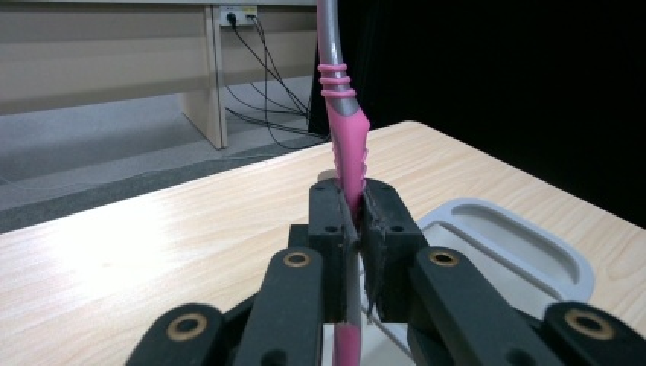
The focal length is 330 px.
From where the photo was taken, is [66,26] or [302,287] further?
[66,26]

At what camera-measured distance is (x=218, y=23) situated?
1.355 meters

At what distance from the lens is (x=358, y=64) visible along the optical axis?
4.312 feet

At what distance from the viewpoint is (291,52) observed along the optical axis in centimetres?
164.1

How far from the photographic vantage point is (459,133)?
3.541 ft

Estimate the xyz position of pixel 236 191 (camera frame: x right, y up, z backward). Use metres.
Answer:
(-0.098, -0.009, -0.375)

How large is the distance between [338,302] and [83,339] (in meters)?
0.228

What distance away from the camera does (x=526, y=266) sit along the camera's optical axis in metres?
0.161

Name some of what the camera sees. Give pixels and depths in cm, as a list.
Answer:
- toothbrush (346, 153): 9.7 cm

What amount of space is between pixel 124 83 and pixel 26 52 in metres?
0.284

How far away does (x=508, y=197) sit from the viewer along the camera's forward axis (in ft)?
1.372

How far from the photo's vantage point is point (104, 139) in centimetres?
168.1

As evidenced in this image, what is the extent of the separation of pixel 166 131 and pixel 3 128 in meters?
0.759

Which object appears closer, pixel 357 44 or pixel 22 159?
pixel 357 44

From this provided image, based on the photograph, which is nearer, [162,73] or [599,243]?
[599,243]

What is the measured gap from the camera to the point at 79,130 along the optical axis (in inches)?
68.05

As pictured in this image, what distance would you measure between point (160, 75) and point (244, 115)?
719 mm

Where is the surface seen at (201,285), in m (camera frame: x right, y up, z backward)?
(-0.097, -0.082, -0.265)
